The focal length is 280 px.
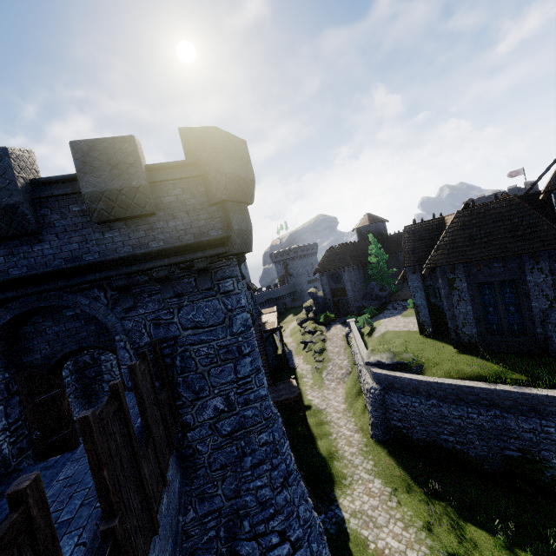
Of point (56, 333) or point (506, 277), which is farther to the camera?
point (506, 277)

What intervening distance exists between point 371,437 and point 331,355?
13654mm

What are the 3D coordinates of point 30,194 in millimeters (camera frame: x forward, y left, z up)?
(6305, 5605, 1901)

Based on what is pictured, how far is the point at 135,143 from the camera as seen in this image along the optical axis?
650 centimetres

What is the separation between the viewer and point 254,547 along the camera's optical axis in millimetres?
7617

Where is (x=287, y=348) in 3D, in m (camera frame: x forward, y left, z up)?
(42.62, -1.40, -10.86)

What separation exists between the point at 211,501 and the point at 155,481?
173 inches

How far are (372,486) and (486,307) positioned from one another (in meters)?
12.6

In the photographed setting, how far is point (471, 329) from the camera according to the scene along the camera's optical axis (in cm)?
1778

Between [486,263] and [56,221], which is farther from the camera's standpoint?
[486,263]

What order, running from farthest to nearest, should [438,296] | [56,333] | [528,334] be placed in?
1. [438,296]
2. [528,334]
3. [56,333]

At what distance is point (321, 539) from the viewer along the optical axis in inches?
341

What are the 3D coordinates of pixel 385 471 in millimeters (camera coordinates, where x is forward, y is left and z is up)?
(16188, -6247, -11255)

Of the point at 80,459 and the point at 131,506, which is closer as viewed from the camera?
the point at 131,506

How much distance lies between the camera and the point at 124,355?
7.04m

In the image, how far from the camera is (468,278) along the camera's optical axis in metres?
17.5

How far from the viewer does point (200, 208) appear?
288 inches

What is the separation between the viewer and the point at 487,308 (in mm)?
17250

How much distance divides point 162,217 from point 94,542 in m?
6.08

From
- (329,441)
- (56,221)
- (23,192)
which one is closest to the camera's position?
(23,192)

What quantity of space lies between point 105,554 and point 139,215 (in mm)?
6098

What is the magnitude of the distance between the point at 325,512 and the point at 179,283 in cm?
1507

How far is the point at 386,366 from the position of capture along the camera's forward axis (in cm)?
1903
